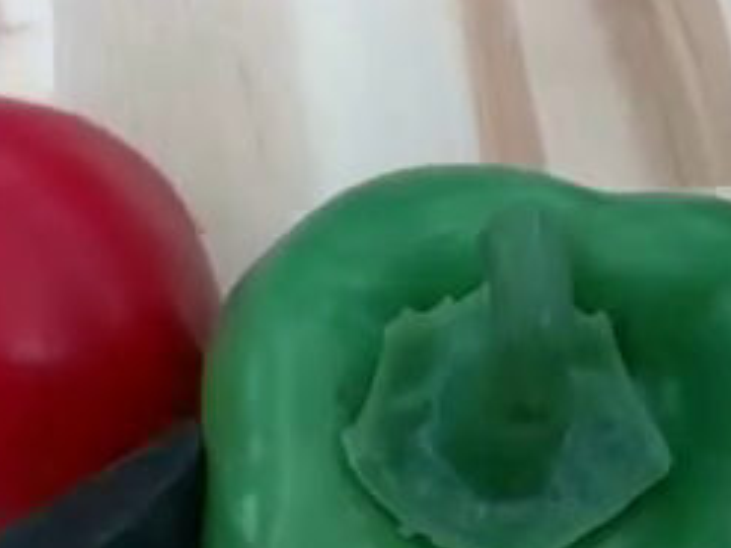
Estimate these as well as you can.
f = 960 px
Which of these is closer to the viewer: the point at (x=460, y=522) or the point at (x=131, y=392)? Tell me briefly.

The point at (x=460, y=522), by the look of it.

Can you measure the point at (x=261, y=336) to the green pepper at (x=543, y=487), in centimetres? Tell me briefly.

Around 2.9 cm, point to point.

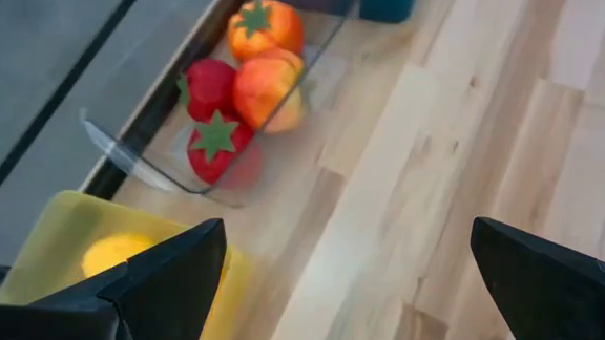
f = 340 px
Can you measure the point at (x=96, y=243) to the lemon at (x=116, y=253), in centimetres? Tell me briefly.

Around 2.3 cm, point to point.

